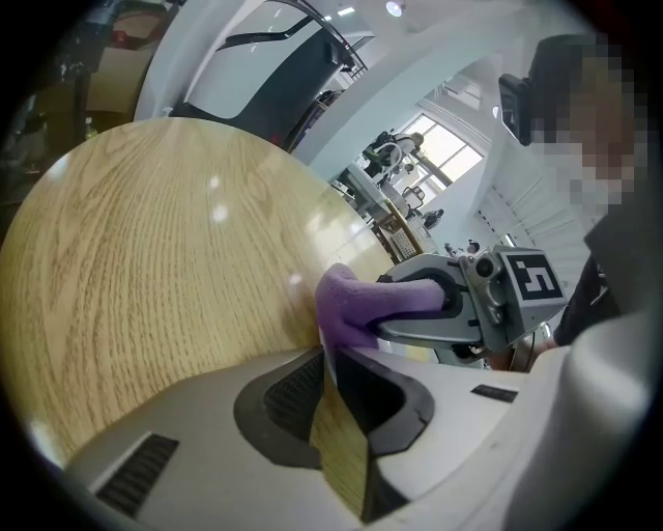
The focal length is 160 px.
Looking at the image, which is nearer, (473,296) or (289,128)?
(473,296)

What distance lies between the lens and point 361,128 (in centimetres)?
59.3

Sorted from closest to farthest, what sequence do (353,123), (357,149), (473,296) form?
(473,296) → (353,123) → (357,149)

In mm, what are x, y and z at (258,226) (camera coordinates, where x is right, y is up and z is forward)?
(-71, 38, 139)

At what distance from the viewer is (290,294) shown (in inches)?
4.90

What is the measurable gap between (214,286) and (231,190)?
0.111 m

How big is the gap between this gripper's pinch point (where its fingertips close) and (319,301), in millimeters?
33

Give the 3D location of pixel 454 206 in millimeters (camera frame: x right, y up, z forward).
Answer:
(3698, 1823, 3898)

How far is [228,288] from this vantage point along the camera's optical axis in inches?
3.54

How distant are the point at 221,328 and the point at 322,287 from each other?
0.074 m

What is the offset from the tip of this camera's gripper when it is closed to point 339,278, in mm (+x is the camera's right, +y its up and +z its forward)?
(-3, 44, 9)

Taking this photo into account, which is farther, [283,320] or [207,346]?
[283,320]

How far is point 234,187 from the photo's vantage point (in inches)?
5.61

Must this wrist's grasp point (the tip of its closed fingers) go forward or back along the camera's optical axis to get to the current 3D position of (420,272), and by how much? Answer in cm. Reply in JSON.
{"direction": "forward", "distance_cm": 3.8}

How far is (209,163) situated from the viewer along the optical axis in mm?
130

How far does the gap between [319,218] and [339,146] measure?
2.150ft

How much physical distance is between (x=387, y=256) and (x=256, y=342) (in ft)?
1.310

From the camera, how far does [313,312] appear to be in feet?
0.426

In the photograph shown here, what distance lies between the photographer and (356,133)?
24.14 inches

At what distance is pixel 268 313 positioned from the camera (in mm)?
102

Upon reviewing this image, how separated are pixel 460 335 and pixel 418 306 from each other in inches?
1.77

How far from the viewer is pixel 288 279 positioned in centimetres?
13.1

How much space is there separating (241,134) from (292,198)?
200 mm

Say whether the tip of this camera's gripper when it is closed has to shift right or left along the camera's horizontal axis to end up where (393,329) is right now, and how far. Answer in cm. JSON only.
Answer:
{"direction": "right", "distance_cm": 3.9}

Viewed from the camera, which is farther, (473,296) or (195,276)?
(473,296)

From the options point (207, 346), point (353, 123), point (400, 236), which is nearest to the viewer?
point (207, 346)

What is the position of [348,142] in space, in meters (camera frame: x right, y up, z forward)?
(0.077, 0.609, 0.648)
